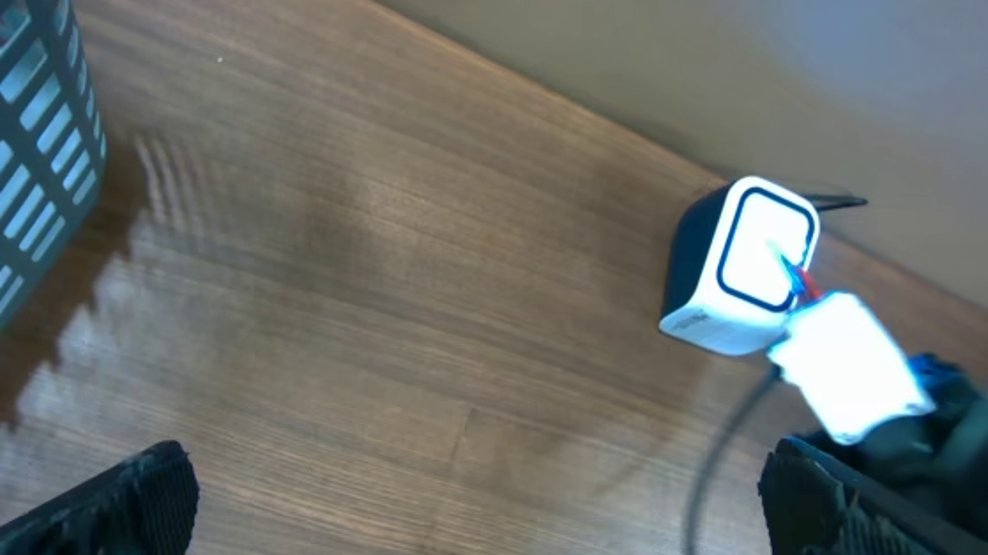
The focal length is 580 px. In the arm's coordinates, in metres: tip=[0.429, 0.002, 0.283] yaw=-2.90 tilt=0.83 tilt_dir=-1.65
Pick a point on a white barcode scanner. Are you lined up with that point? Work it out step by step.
White barcode scanner: at (750, 225)
Going straight down, the gripper lands at: (327, 461)
Gap right in the image ≈ 0.286 m
Gap up in the image ≈ 0.169 m
Image right, in the arm's axes = (cos(yaw), sin(yaw)) = (cos(-2.90), sin(-2.90)) = (-0.971, -0.239)
Image up, in the arm's axes = (-sin(yaw), cos(yaw)) = (0.239, -0.971)
Move = gap right × image right + gap up × image up = 0.286 × (-0.971, -0.239) + 0.169 × (0.239, -0.971) = (-0.237, -0.232) m
Target = tip + move = (0.429, 0.002) + (-0.237, -0.232) = (0.192, -0.230) m
Distance to move = √((-0.237)² + (-0.232)²) = 0.332 m
Lined up (within 0.02 m)? 0.332 ≥ 0.02, so no
